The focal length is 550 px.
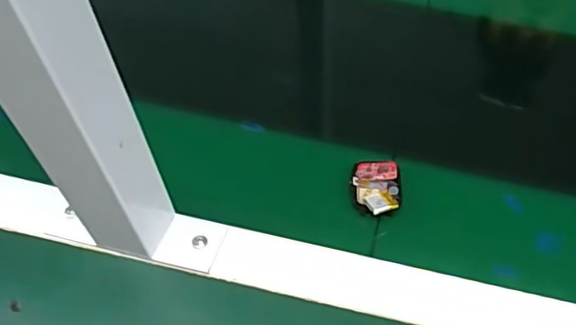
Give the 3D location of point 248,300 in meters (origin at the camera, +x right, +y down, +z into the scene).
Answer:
(-0.023, 0.092, 0.367)

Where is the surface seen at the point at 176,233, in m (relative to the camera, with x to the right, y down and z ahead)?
(-0.074, 0.051, 0.399)

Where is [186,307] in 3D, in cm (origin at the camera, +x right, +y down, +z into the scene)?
(-6.2, 9.4, 36.4)

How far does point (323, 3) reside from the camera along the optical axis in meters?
0.725

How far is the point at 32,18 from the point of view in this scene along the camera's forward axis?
0.245 meters

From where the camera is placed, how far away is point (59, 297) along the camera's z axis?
0.378m

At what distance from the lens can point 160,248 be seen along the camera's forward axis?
392mm

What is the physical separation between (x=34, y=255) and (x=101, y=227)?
2.40 inches

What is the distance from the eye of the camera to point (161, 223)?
1.304 ft

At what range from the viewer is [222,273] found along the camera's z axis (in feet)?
1.245

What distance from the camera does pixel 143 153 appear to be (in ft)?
1.123

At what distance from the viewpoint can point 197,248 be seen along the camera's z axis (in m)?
0.391

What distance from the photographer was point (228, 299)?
36.8 cm
